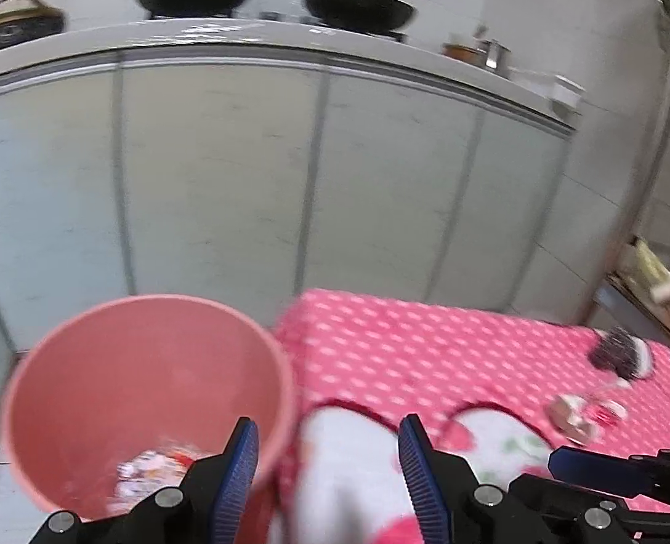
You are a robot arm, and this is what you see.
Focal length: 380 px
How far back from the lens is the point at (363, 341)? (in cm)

31.2 cm

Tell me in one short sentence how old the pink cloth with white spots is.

The photo can't show how old the cloth is.

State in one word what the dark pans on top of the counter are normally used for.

Cooking

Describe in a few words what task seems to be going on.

Putting small items into a pink bin

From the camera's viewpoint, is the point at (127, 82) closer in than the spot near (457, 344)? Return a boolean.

False

